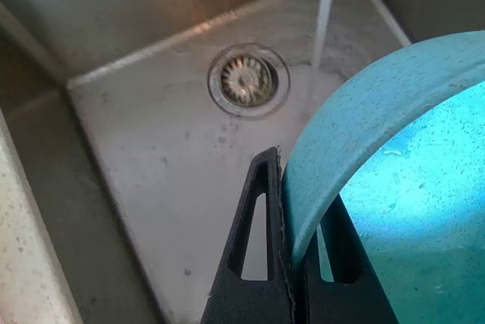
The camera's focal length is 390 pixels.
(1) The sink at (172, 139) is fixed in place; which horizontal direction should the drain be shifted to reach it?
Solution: Left.
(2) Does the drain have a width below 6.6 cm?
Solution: Nope.
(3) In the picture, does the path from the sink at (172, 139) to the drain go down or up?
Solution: Up.
